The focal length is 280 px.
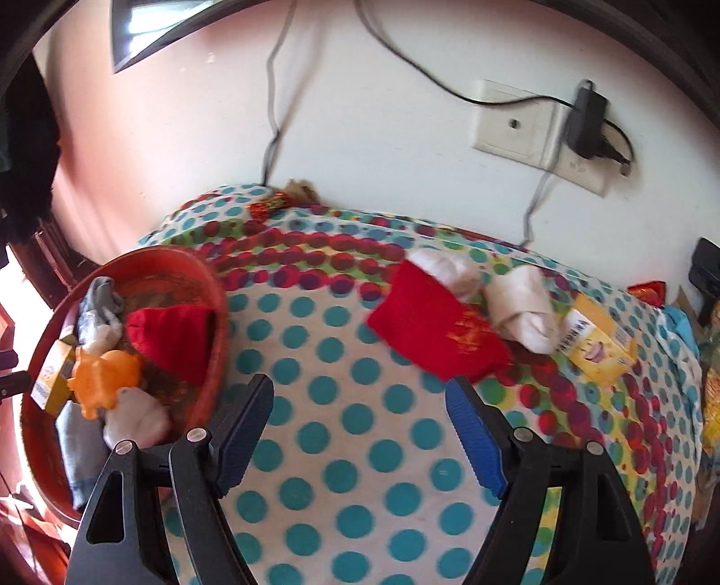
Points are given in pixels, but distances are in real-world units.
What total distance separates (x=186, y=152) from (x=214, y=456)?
0.534 meters

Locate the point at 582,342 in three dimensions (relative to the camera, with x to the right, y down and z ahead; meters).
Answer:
(0.203, 0.033, 0.190)

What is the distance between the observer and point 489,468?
2.57 inches

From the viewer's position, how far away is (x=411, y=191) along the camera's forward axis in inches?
12.76

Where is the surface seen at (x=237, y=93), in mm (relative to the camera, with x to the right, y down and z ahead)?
(-173, -303, 280)

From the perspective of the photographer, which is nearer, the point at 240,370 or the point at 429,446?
the point at 429,446

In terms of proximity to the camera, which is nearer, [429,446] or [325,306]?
[429,446]

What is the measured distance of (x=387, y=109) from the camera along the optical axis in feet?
0.837

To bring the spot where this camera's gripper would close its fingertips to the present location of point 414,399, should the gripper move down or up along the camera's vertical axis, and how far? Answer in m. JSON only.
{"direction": "down", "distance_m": 0.033}

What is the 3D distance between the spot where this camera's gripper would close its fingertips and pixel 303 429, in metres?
0.082

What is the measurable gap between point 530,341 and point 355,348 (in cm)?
14.1

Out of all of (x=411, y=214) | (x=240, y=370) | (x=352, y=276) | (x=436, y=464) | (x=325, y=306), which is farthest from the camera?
(x=411, y=214)

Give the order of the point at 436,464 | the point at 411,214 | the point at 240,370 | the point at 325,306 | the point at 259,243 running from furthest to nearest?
the point at 411,214 → the point at 259,243 → the point at 325,306 → the point at 240,370 → the point at 436,464

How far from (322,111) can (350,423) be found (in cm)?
33.9

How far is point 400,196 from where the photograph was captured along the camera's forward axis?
0.335 metres

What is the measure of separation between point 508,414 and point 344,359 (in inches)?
5.49

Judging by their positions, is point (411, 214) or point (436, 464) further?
point (411, 214)

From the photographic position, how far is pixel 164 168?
42.4cm

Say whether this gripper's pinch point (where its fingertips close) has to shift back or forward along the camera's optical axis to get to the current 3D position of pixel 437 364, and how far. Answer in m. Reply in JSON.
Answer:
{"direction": "forward", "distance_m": 0.057}

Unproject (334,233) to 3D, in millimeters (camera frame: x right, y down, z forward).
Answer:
(-29, -89, 332)

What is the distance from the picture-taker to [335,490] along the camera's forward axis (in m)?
0.151

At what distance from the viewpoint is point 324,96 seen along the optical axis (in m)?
0.263

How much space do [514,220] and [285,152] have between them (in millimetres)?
319

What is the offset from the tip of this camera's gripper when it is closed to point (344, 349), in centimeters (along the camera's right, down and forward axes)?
(-1.3, -0.1, 9.5)

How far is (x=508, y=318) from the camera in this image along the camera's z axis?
20.2 centimetres

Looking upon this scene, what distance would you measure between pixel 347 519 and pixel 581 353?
0.240 metres

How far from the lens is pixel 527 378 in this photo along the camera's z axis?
201 mm
